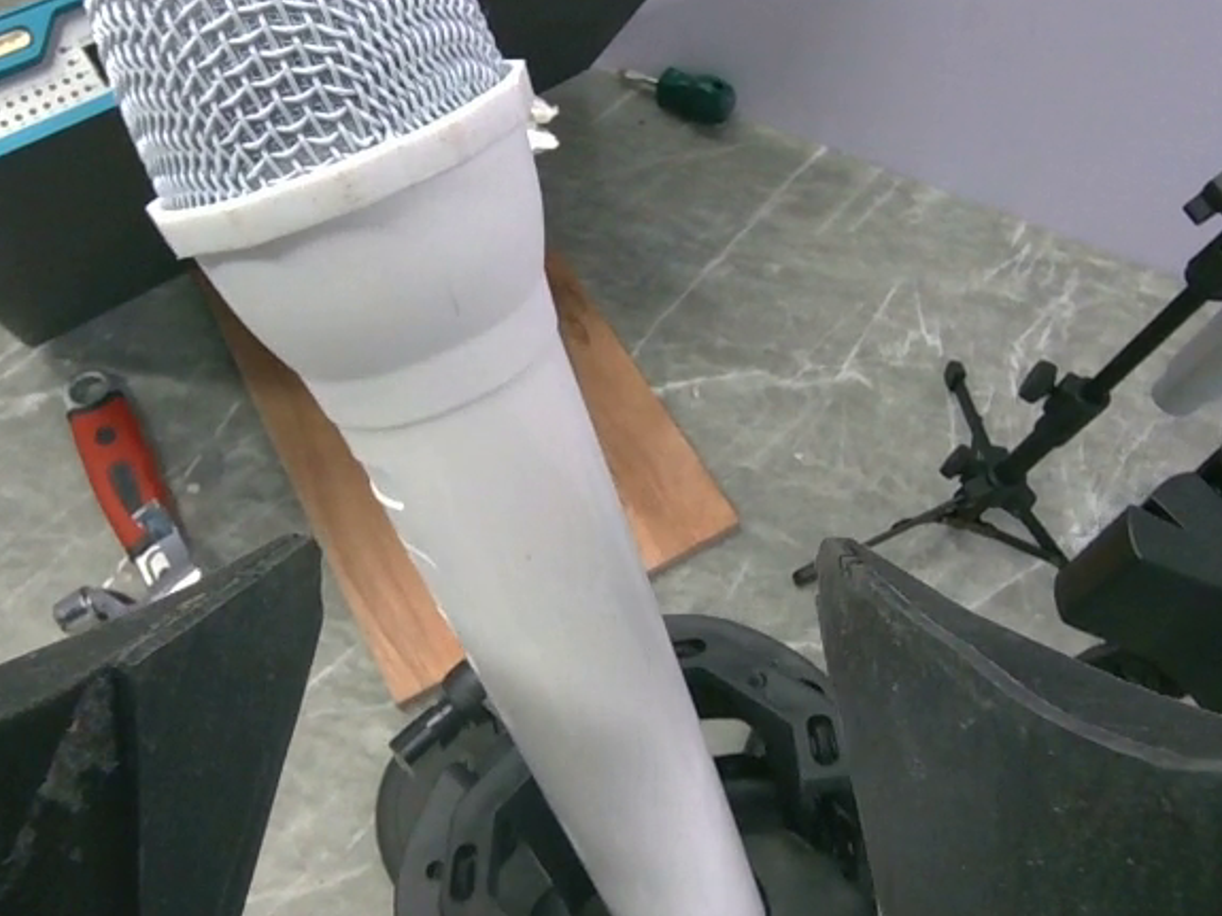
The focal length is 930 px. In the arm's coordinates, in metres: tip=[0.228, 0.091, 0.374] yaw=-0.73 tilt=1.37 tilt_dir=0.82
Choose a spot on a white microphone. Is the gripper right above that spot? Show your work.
White microphone: pixel (423, 296)
Spot straight below the gripper: (563, 555)
Offset right in the picture: about -0.018 m
Offset up in the picture: about 0.012 m
Picture right, in the arm's axes = (cos(yaw), sin(yaw)) = (cos(-0.73), sin(-0.73)) = (0.745, -0.667)
Picture up, in the arm's axes = (-sin(yaw), cos(yaw)) = (0.667, 0.745)
Move = offset right * picture right + offset up * picture up = -0.018 * (0.745, -0.667) + 0.012 * (0.667, 0.745) = (-0.005, 0.021) m
New position = tip + move = (0.228, 0.091) + (-0.005, 0.021) = (0.223, 0.112) m
Length of the move = sqrt((-0.005)^2 + 0.021^2) = 0.022 m
Lined up (within 0.02 m)? 0.022 >= 0.02, so no
